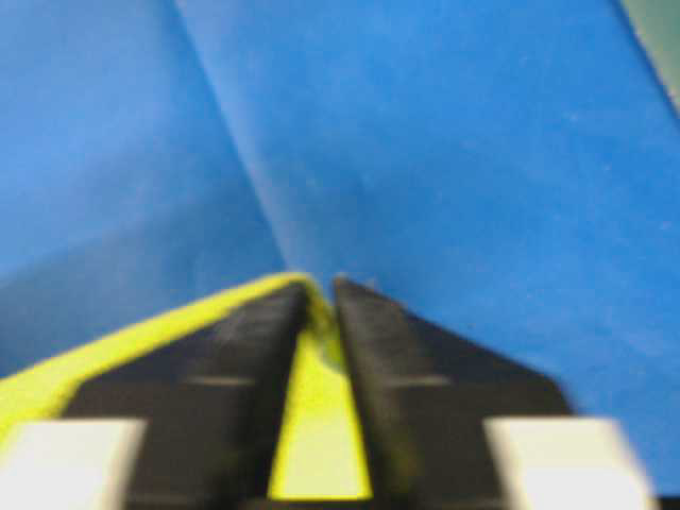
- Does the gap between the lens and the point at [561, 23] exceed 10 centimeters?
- yes
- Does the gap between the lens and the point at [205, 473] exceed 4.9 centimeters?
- yes
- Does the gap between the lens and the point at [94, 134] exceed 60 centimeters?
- no
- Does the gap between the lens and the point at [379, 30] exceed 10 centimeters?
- yes
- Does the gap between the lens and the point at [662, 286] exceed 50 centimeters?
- no
